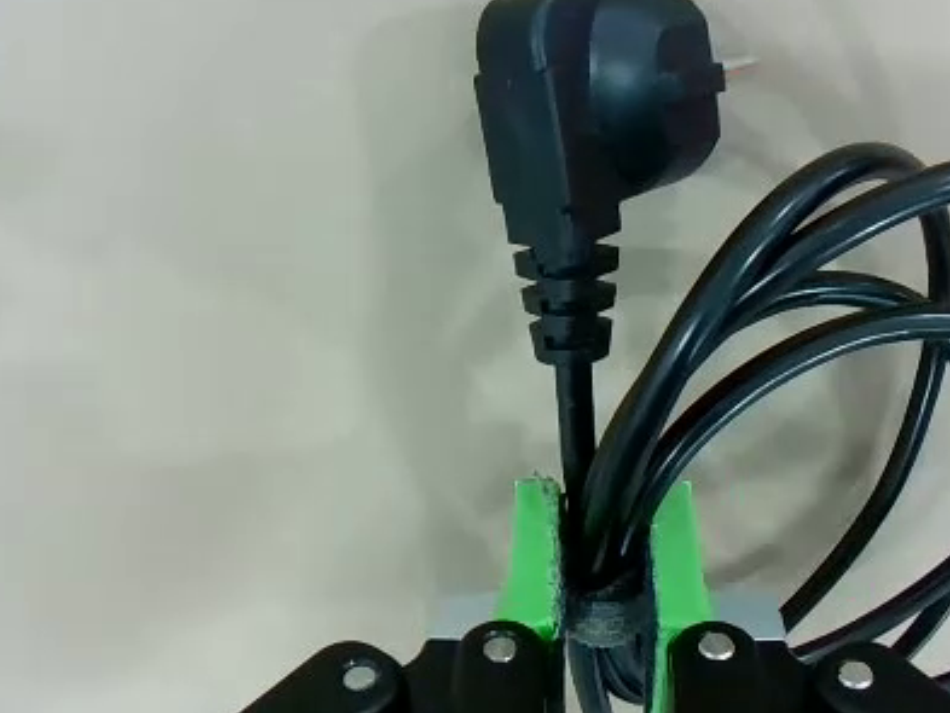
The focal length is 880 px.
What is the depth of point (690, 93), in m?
0.125
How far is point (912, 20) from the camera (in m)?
0.164
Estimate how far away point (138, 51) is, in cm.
15.3
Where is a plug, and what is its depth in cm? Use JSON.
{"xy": [600, 80], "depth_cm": 12.1}
